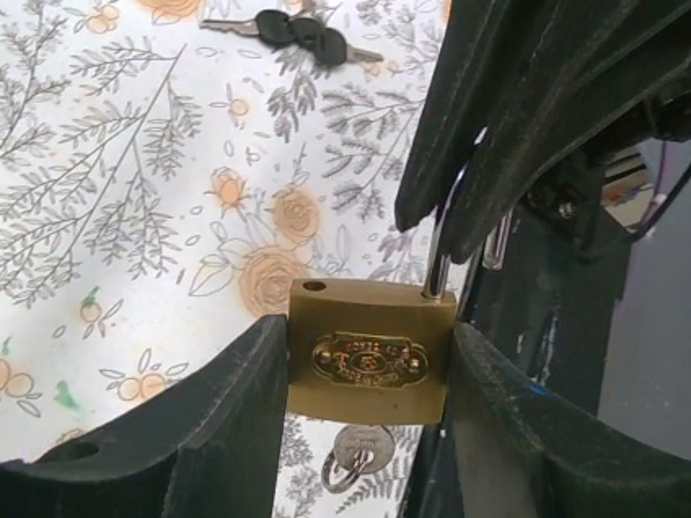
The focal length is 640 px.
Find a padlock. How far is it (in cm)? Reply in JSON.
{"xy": [370, 341], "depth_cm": 13.9}
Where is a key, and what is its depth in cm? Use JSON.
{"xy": [272, 23], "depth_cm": 35.9}
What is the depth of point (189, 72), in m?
0.327
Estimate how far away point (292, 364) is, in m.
0.143
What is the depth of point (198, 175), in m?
0.314
